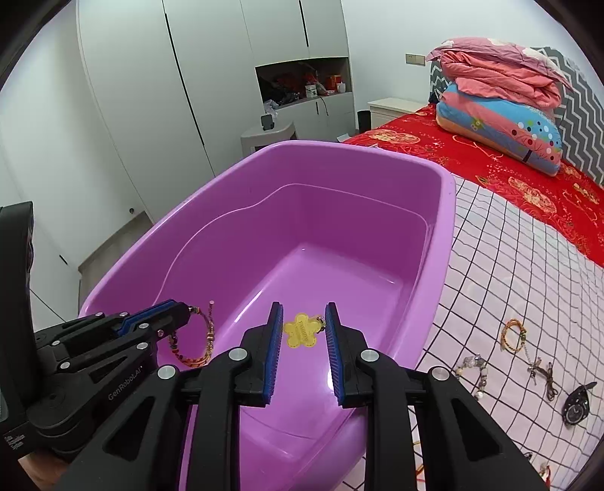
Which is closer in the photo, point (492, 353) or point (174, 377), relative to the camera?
point (174, 377)

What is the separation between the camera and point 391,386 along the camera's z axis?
0.206 feet

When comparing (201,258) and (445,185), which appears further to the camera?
(201,258)

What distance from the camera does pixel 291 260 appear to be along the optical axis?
0.40 meters

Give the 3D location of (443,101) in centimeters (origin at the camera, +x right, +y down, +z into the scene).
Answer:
(60.2, -67.0, 68.9)

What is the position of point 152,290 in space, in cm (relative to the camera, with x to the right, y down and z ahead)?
(-16.7, 3.6, 21.5)

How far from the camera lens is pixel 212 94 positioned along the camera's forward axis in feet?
3.58

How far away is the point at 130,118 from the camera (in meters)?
0.84

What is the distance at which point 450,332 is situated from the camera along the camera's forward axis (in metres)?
0.27

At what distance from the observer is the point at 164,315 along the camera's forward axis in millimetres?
140

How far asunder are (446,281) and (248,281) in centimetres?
31.4

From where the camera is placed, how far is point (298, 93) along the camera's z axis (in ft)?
5.51

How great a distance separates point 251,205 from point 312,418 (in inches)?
11.20

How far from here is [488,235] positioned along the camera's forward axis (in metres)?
0.37

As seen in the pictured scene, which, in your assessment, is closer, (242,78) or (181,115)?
(181,115)

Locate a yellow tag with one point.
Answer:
[300, 329]

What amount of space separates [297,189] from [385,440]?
0.34m

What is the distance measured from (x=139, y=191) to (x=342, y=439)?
1.54m
